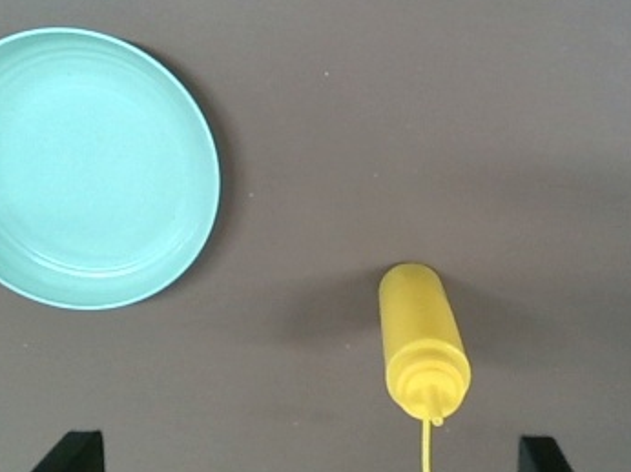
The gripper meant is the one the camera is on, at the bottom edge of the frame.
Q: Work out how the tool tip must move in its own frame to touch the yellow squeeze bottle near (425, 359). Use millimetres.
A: 47 millimetres to the right / 56 millimetres down / 216 millimetres forward
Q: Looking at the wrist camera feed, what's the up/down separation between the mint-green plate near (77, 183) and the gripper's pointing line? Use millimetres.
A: 28 millimetres up
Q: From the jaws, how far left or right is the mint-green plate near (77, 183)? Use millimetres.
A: 191 millimetres to the left
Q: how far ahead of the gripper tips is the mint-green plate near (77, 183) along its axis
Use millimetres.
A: Approximately 347 millimetres
